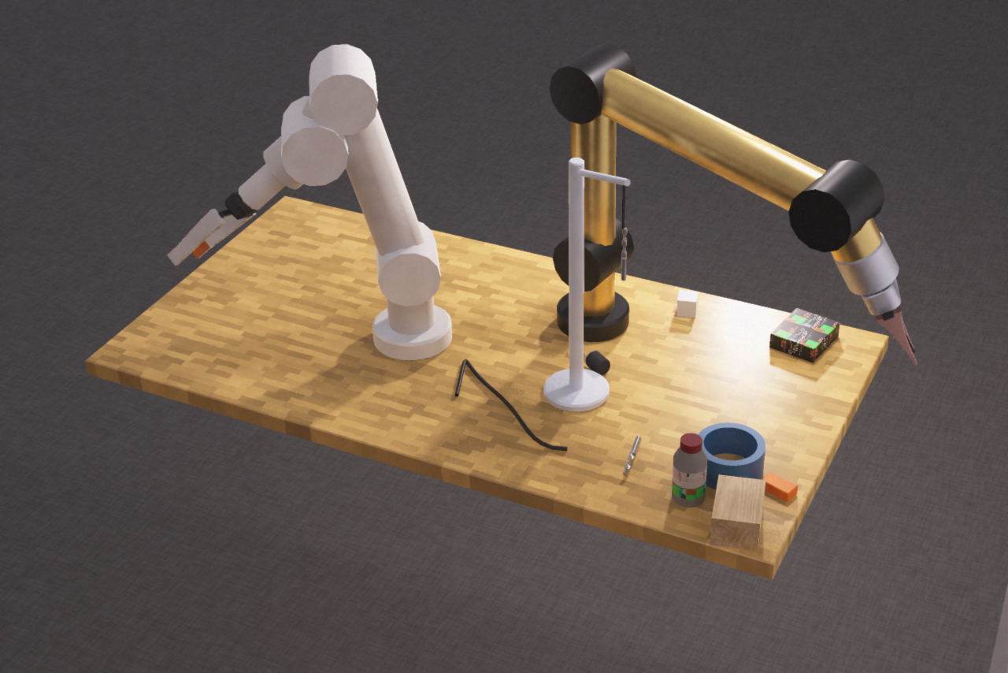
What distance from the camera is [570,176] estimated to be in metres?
2.176

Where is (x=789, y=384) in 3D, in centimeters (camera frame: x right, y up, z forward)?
(44.1, -7.4, 240.2)

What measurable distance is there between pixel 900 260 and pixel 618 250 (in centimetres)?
209.9

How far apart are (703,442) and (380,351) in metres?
0.572

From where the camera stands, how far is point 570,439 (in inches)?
90.67

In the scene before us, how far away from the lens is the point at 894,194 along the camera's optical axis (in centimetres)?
464.8

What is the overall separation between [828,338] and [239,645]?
1419 mm

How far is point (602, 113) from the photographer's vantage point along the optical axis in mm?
2284

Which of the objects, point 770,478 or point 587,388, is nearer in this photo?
point 770,478

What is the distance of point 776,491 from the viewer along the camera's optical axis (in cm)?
217.7

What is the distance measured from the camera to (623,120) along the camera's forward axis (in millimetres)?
2251

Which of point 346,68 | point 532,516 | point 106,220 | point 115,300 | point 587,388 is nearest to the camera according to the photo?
point 346,68

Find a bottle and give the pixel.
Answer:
(689,472)

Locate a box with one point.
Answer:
[804,335]

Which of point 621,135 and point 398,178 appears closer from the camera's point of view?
point 398,178

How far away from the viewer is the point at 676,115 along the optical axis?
86.05 inches

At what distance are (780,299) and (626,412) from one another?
76.15 inches

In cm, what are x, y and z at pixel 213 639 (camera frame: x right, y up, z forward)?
(-59.6, -62.2, 319.5)

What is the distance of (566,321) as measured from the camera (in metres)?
2.507
